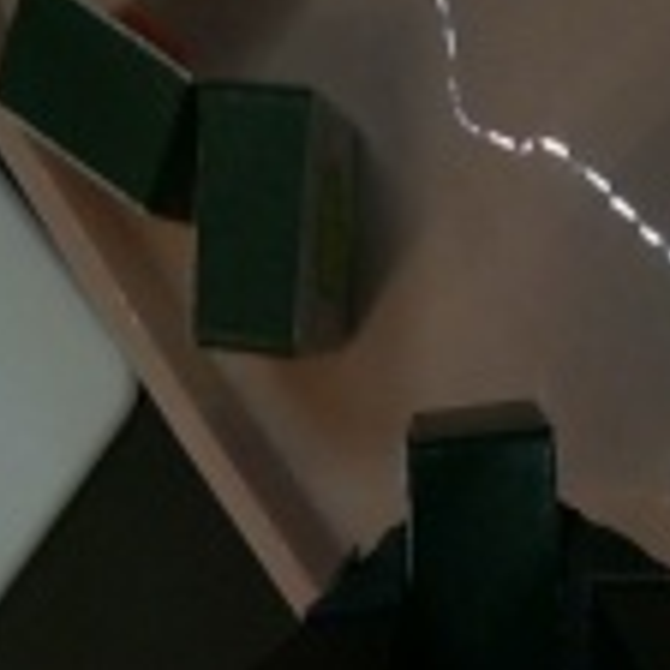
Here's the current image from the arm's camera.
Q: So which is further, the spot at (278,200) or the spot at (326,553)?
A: the spot at (326,553)
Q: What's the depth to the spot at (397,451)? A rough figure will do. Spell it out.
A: twenty centimetres
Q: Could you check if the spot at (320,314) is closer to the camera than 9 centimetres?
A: no
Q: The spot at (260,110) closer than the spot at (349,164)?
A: yes
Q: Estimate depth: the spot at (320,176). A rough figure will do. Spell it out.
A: eighteen centimetres
